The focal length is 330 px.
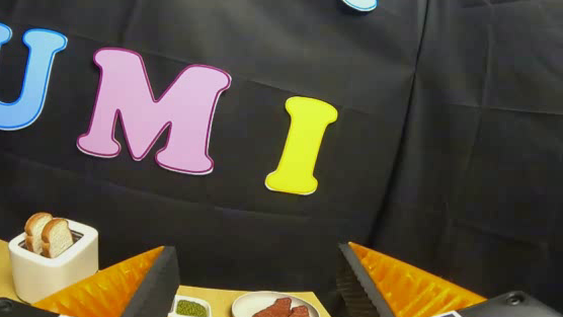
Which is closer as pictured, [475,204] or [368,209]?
[475,204]

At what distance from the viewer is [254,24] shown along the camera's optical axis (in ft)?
2.644

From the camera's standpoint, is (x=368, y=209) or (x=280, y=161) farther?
(x=368, y=209)

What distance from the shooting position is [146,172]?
0.781 metres

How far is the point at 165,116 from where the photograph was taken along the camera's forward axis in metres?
0.772

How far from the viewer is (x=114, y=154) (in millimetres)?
747

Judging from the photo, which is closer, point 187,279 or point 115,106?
point 115,106

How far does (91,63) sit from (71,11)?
0.180 m

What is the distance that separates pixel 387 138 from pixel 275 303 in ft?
2.146

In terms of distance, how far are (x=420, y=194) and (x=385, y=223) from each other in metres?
0.166

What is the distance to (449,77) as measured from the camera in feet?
3.039

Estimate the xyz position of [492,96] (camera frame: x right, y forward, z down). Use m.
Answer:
(0.623, 0.791, -0.171)

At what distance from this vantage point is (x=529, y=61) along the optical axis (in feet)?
2.252

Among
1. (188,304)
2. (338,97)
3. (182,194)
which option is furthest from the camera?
(338,97)

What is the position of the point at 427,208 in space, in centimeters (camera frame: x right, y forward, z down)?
(44.6, 91.9, 18.7)

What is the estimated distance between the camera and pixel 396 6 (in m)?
0.951

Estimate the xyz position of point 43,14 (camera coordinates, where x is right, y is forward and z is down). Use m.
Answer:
(-0.636, 0.607, -0.403)

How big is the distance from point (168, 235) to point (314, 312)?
44.0 centimetres

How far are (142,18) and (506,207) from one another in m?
1.115

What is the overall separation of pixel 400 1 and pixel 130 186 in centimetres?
108.5

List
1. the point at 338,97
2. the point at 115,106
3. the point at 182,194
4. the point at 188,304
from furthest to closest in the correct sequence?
1. the point at 338,97
2. the point at 182,194
3. the point at 115,106
4. the point at 188,304

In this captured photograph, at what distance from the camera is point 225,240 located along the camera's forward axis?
88.2 centimetres

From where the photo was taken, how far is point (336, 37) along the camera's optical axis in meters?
0.893
